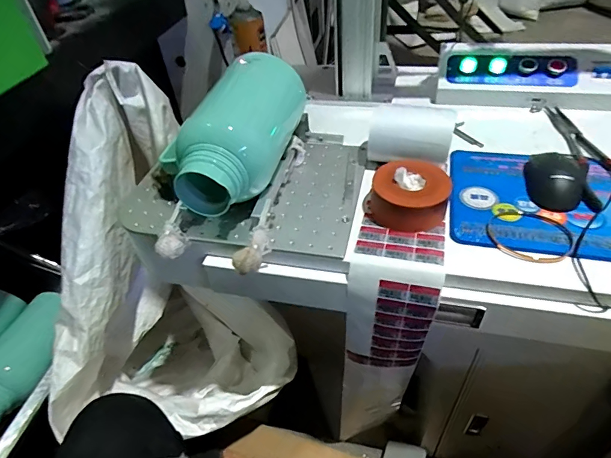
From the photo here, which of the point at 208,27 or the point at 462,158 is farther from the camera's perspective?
the point at 208,27

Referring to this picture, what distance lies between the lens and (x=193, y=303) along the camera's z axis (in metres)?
0.905

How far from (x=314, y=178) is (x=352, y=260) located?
0.169 metres

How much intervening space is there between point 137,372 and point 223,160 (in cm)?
78.3

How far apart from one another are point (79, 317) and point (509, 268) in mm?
662

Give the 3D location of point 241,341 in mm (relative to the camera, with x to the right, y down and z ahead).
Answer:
(-150, 263, 941)

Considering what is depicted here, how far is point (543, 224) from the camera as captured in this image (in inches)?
19.46

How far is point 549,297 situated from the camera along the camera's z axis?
0.445 m

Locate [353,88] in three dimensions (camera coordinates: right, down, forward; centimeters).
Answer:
(9.1, -26.5, 75.5)

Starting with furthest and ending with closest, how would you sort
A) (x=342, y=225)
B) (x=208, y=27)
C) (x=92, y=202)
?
1. (x=208, y=27)
2. (x=92, y=202)
3. (x=342, y=225)

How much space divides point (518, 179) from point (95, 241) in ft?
2.256

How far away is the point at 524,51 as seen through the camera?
2.355ft

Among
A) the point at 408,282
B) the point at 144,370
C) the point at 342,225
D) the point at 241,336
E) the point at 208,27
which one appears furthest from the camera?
the point at 208,27

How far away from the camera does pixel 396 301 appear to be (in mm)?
486

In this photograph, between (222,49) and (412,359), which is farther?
(222,49)

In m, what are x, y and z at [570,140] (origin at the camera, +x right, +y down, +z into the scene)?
(0.410, -0.137, 0.621)

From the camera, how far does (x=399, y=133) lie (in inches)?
21.96

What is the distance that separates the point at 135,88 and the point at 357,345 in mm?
681

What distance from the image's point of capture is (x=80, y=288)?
0.684m

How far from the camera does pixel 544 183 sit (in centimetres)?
53.3

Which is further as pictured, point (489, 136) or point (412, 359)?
point (489, 136)

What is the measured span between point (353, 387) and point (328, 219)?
0.291m

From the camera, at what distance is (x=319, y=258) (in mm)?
492
